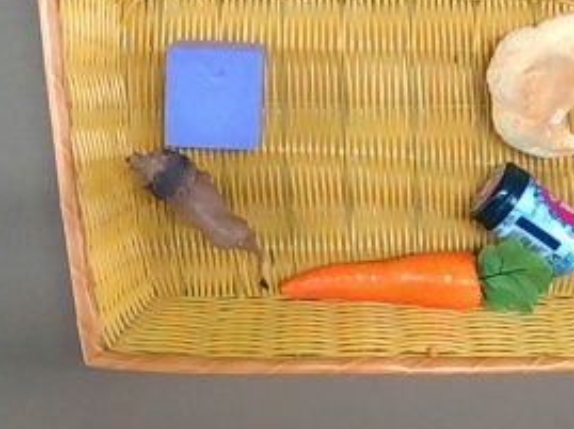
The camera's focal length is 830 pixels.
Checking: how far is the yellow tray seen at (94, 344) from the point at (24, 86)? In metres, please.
0.192 m
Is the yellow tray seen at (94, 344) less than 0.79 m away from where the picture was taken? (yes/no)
Yes
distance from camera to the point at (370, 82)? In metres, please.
0.577 m
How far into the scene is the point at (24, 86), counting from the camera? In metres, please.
0.605 m
